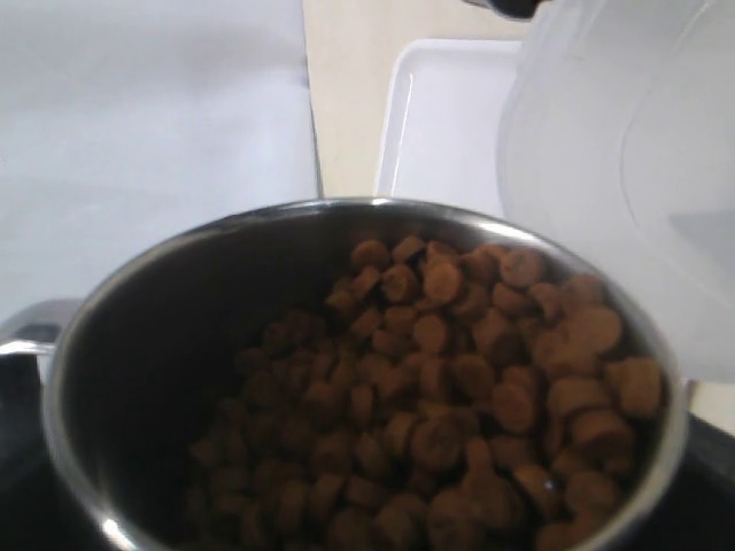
the spot at pixel (376, 448) vs the spot at pixel (674, 214) closest: The spot at pixel (376, 448)
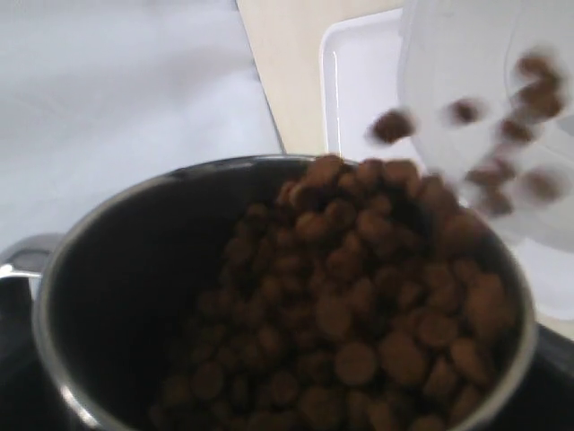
the spot at pixel (474, 25) vs the spot at pixel (123, 68) closest: The spot at pixel (474, 25)
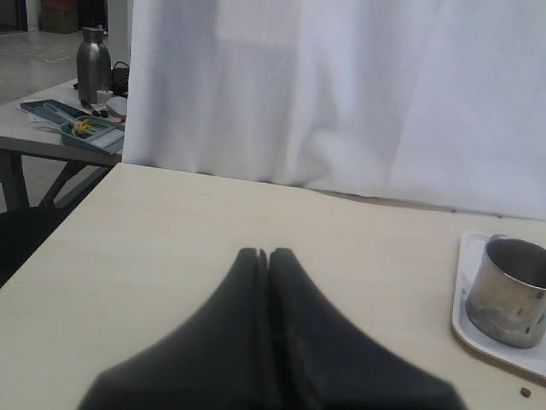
the spot at pixel (233, 56) vs the spot at pixel (331, 331) closest: The spot at pixel (331, 331)
